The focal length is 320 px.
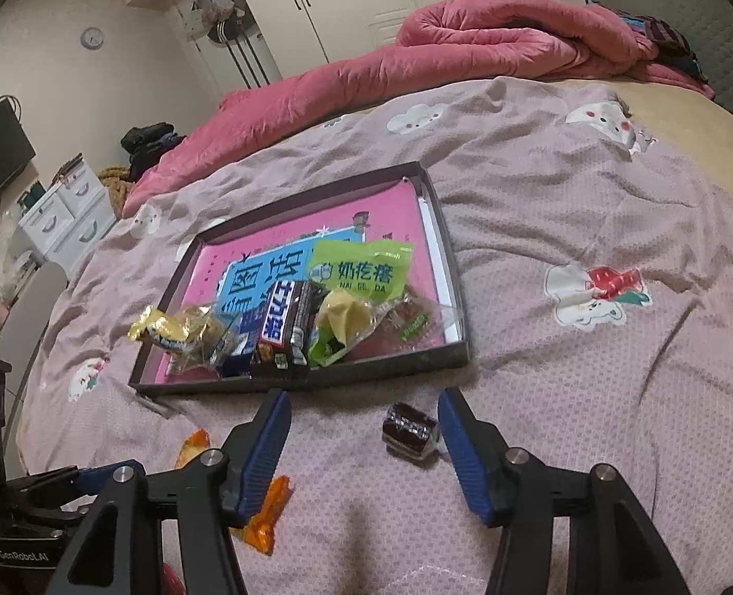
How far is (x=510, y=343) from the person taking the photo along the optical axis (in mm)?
179

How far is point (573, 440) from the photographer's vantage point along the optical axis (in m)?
0.129

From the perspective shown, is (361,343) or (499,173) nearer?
(361,343)

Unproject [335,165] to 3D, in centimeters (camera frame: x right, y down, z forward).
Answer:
(-4.1, -17.4, 39.2)

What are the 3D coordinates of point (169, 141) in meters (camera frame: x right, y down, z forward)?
(-1.361, -1.106, 1.706)

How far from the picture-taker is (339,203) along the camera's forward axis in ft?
1.151

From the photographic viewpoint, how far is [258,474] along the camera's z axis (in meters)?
0.075

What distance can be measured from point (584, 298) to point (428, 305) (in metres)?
0.121

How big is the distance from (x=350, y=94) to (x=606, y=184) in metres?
0.600

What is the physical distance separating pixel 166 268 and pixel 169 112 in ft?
8.923

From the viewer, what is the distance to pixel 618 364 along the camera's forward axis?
14.2cm

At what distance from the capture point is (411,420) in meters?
0.164

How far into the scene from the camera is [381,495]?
5.96 inches

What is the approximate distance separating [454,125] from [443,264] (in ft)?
0.857

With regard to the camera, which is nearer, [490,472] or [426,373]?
[490,472]

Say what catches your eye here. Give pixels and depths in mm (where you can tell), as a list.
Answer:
- small dark candy (412, 432): 158 mm
- soft quilted pink duvet (474, 38)
- shallow tray (388, 366): 183 mm

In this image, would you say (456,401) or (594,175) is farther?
(594,175)

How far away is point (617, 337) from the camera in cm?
15.2
